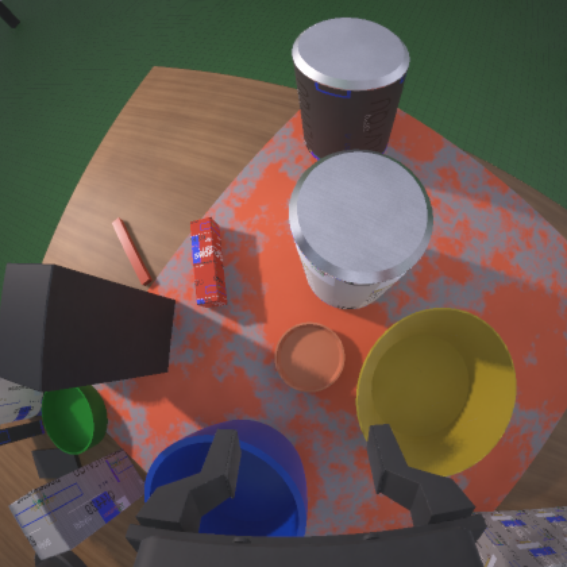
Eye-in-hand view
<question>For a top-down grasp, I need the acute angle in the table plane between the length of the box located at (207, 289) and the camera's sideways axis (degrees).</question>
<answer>Approximately 82 degrees</answer>
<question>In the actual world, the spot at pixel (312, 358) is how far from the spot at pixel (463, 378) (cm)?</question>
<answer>Approximately 12.1 cm</answer>
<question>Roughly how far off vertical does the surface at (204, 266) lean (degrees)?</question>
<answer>Approximately 90 degrees</answer>
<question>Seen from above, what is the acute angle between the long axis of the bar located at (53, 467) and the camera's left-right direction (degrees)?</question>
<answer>Approximately 14 degrees</answer>
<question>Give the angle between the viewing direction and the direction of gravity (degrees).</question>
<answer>Approximately 12 degrees</answer>
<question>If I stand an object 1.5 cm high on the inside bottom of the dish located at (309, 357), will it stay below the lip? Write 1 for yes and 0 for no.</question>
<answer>0</answer>
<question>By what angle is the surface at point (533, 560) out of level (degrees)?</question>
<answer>Approximately 89 degrees</answer>
